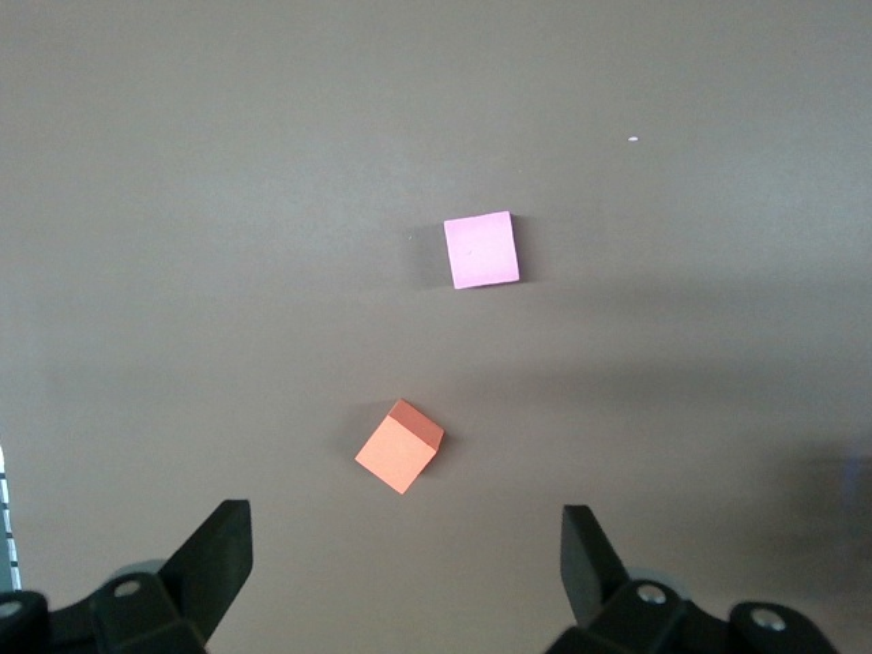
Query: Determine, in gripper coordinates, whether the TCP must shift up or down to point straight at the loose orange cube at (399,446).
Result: down
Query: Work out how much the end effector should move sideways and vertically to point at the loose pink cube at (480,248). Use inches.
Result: right: 1.8 inches; up: 4.3 inches
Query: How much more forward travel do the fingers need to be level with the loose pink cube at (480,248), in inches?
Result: 12.8 inches
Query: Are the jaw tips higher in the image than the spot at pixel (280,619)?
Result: yes
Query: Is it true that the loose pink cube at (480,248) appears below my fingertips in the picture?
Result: no
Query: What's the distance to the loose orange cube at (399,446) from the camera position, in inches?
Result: 20.3 inches
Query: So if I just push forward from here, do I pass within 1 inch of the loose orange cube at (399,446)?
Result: no
